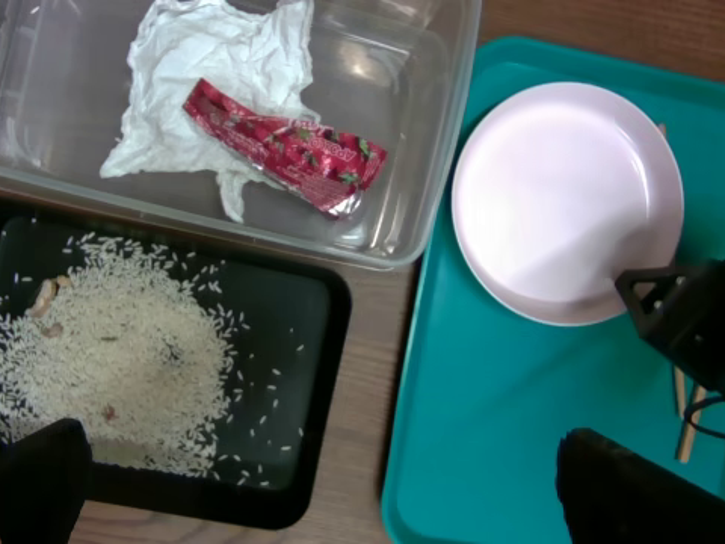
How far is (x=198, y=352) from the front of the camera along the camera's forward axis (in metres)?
0.359

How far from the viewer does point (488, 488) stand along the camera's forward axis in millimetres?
399

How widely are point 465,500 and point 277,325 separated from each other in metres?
0.206

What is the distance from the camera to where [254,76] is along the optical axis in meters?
0.332

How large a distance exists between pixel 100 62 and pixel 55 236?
133mm

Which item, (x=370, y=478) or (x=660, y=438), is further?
(x=660, y=438)

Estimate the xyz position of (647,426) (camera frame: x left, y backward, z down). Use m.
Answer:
(-0.234, -0.420, 0.128)

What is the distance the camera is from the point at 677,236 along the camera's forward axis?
1.312 ft

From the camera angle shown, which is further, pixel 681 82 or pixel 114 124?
pixel 681 82

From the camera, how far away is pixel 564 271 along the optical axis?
404mm

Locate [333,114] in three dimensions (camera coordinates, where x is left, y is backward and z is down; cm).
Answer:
(2.3, -37.6, -12.1)

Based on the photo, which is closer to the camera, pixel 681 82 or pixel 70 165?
pixel 70 165

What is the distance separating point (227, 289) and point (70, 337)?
0.119 metres

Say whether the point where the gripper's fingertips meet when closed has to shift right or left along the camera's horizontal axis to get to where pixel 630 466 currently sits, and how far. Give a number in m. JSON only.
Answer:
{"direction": "right", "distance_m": 0.049}

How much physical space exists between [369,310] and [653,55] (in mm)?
317

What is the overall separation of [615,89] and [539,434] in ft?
0.942

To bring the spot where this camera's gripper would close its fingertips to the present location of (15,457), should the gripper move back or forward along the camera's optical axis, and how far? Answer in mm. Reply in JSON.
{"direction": "back", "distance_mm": 24}

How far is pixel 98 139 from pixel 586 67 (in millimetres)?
382

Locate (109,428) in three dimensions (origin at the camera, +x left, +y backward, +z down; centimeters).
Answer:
(18.8, -34.8, 11.6)

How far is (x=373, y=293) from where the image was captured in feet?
1.263

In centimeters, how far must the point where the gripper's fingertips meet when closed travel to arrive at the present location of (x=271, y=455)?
30.1

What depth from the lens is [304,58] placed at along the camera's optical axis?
33.7 centimetres

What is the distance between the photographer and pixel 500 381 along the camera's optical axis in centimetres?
40.0

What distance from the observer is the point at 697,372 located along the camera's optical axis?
315 mm

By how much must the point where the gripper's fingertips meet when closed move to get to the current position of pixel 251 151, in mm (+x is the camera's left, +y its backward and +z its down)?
(67, -230, -115)
